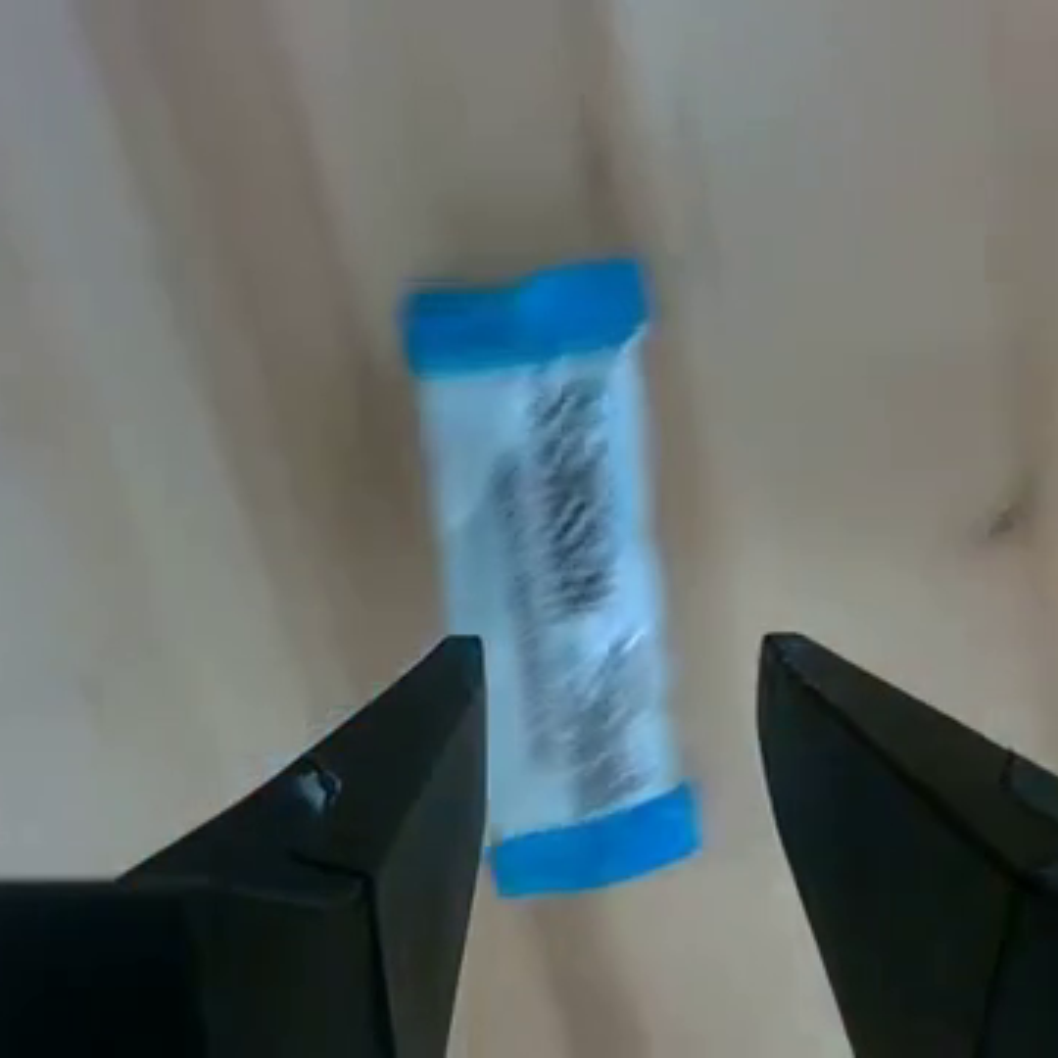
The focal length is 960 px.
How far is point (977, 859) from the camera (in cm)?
6.3
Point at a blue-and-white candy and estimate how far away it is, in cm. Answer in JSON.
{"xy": [548, 662], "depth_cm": 13.4}
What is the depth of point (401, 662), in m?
0.152
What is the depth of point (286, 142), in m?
0.133
